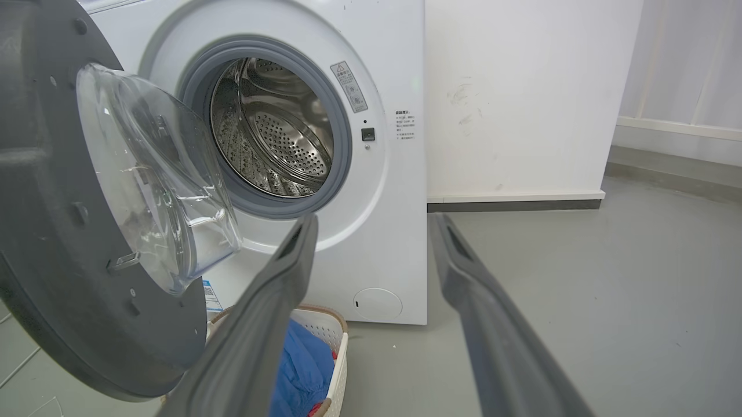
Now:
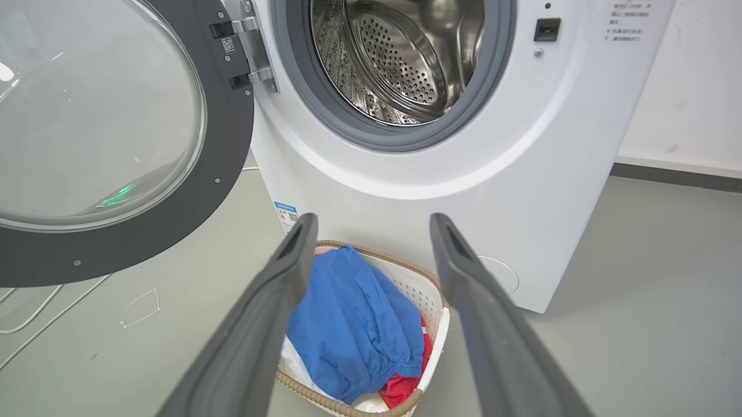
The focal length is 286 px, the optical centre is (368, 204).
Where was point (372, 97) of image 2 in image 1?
[273, 174]
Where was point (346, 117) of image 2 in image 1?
[250, 196]
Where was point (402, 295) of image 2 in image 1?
[314, 336]
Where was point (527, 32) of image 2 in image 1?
[358, 136]
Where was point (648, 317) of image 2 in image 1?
hidden
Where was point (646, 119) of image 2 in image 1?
[478, 169]
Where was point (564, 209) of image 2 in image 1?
[411, 242]
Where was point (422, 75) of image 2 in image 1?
[312, 154]
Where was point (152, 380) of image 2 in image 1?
out of view
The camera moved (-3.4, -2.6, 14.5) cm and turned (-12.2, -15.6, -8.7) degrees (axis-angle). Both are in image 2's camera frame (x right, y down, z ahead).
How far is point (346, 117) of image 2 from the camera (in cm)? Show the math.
Match in image 1: (250, 196)
Lens distortion: small
With the camera's turn undone = (250, 196) rotated by (12.2, 15.6, 8.7) degrees = (338, 125)
Disparity in x = 338 - 346 = -8 px, too small to triangulate
Estimated depth: about 49.9 cm
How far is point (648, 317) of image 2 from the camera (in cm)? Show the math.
Match in image 1: hidden, so can't triangulate
Estimated depth: about 51.2 cm
